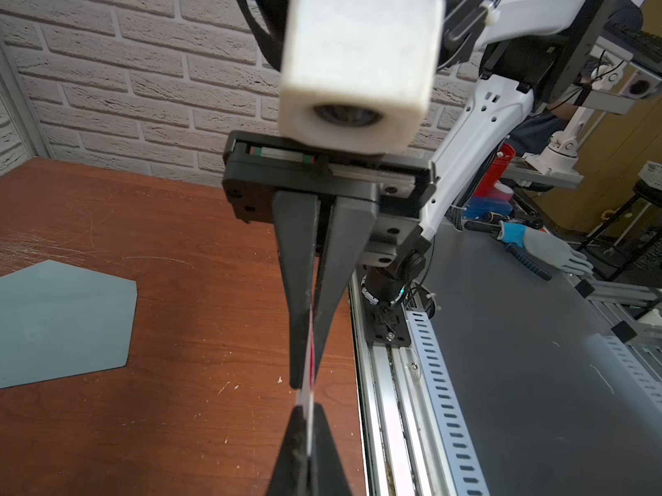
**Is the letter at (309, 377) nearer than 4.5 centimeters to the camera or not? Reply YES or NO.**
NO.

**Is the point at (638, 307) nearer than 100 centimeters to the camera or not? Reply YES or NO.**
YES.

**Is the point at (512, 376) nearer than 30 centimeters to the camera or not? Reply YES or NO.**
NO.

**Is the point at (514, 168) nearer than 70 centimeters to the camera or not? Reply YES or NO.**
NO.

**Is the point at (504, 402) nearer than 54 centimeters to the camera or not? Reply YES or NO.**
YES.

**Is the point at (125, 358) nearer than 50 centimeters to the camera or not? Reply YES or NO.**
YES.

